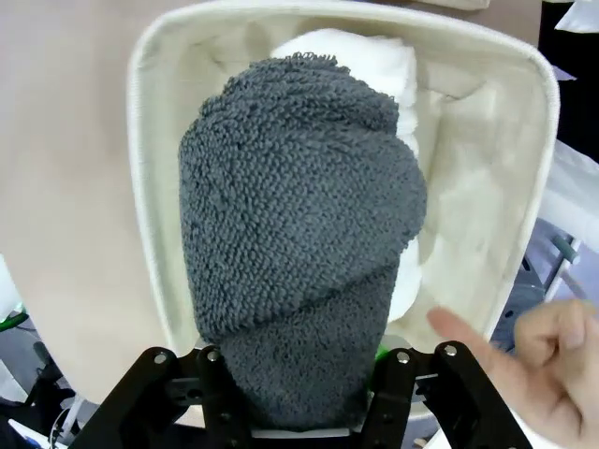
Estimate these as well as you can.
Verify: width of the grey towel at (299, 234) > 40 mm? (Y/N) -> Y
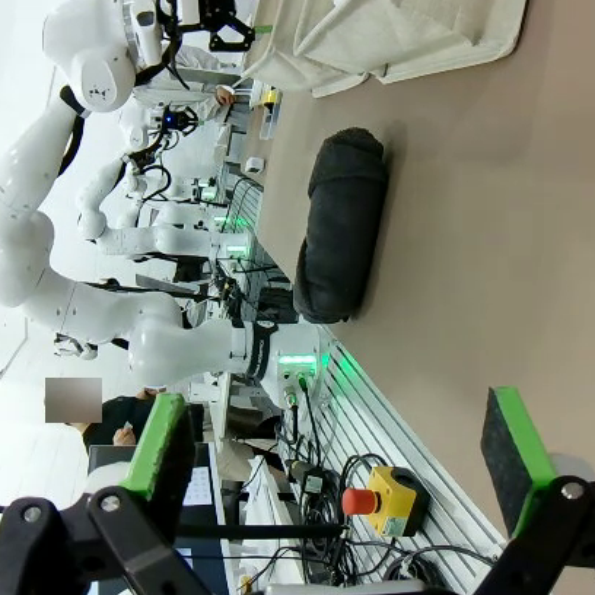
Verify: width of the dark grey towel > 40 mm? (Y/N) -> Y
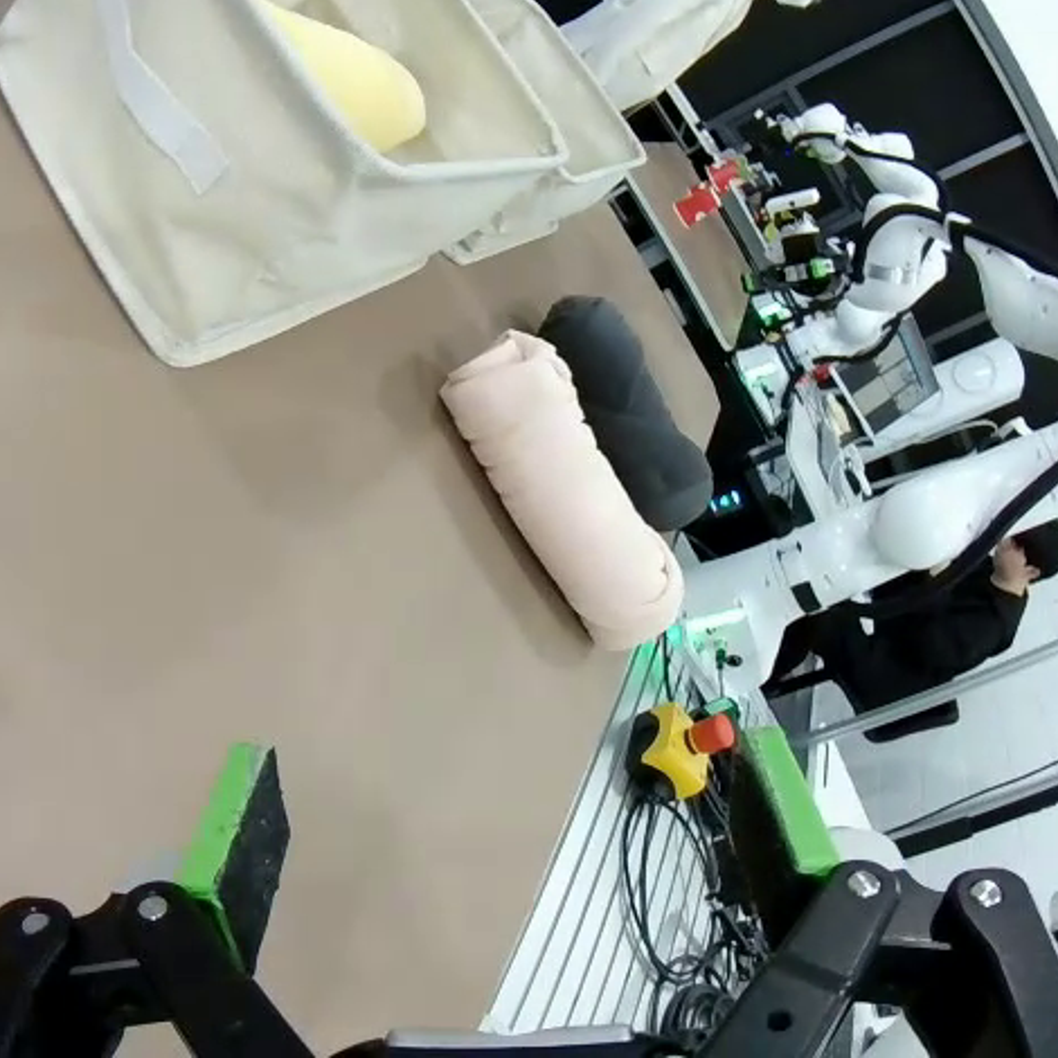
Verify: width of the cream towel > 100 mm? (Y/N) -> N
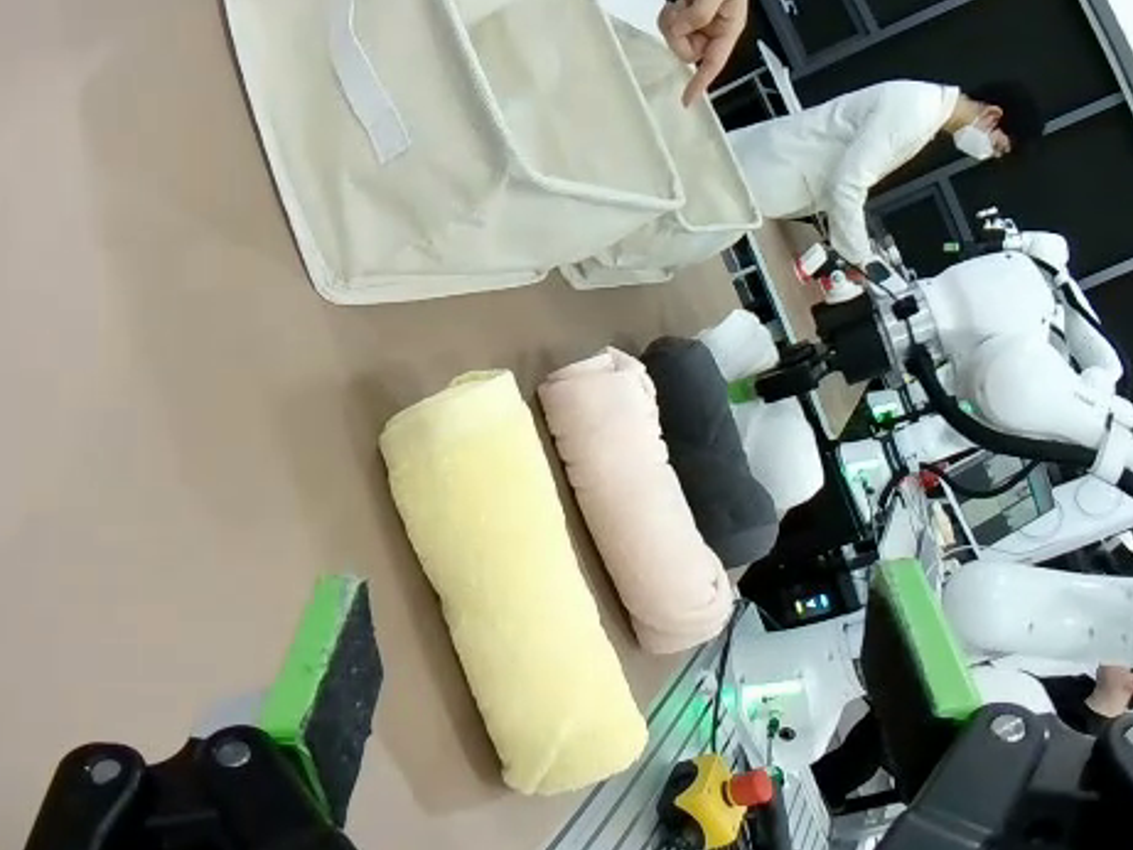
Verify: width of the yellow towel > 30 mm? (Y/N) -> Y
